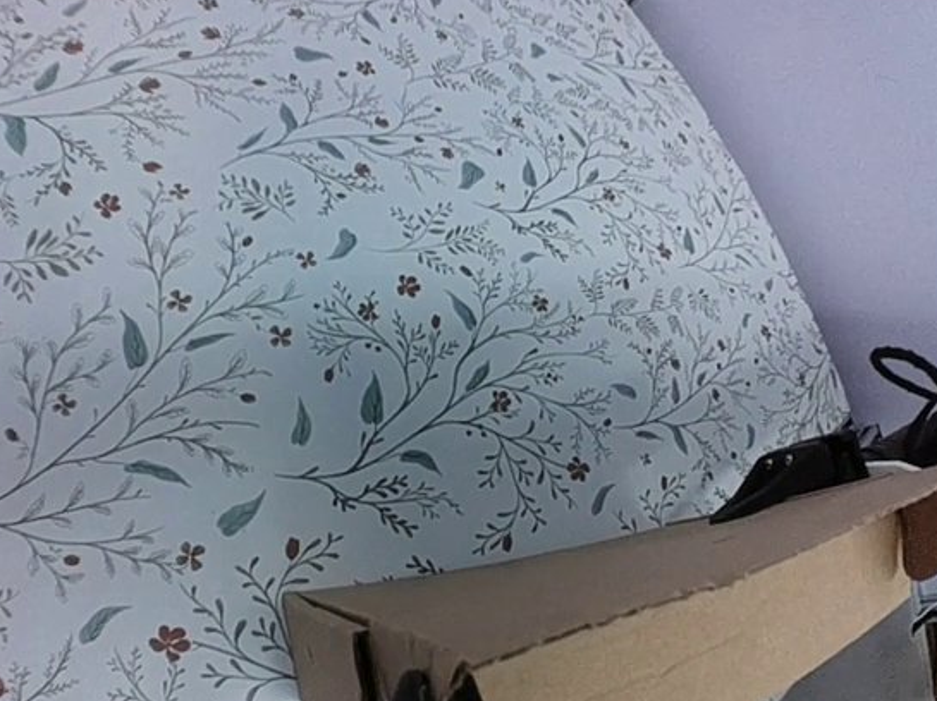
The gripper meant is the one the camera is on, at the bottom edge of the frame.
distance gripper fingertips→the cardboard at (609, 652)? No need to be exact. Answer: Around 6 cm
